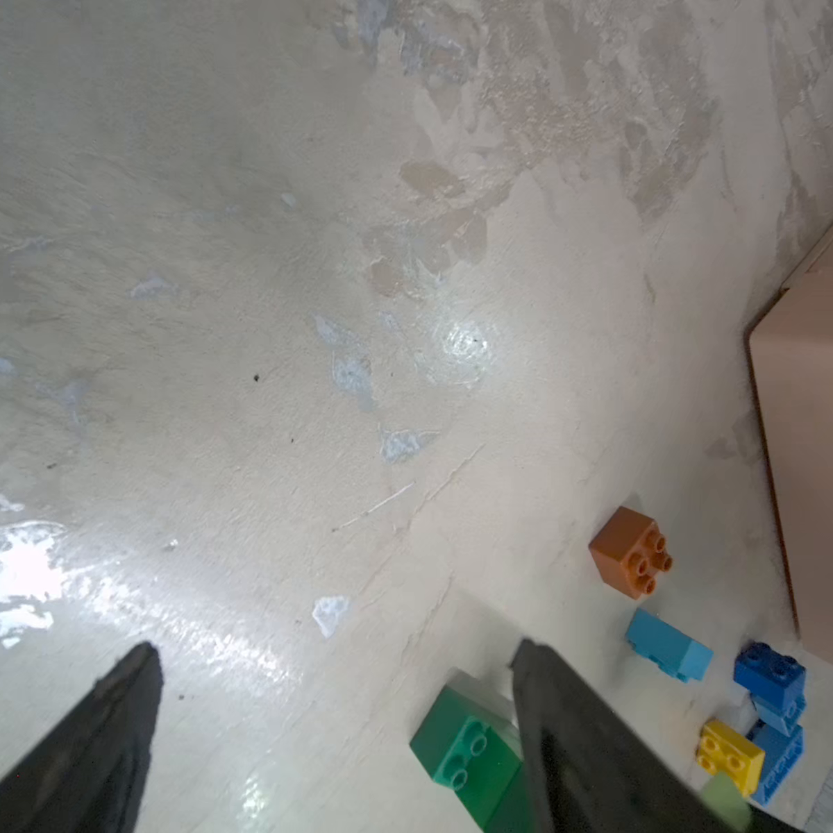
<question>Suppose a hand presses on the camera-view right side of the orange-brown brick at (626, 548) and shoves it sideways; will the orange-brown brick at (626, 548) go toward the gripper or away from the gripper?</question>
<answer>Toward the gripper</answer>
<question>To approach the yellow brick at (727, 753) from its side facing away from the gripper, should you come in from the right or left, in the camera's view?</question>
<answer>Right</answer>
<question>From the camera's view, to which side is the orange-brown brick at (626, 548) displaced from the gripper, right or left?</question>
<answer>Right</answer>
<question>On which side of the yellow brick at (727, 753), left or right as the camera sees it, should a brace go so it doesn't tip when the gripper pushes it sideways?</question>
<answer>Right</answer>
